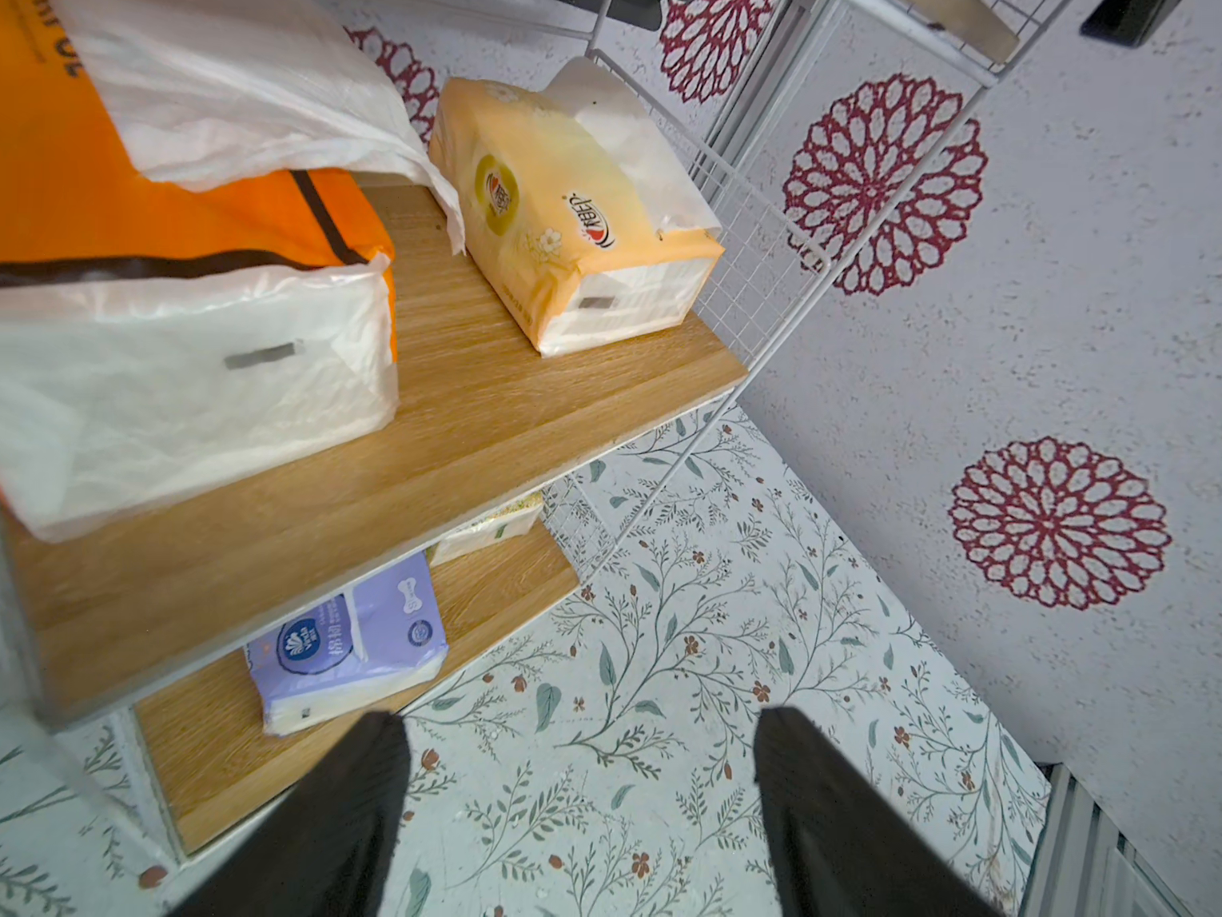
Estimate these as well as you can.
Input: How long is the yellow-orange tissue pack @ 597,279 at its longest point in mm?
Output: 140 mm
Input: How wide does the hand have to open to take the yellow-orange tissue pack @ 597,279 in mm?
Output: 74 mm
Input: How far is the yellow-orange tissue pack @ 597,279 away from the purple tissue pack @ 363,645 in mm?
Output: 238 mm
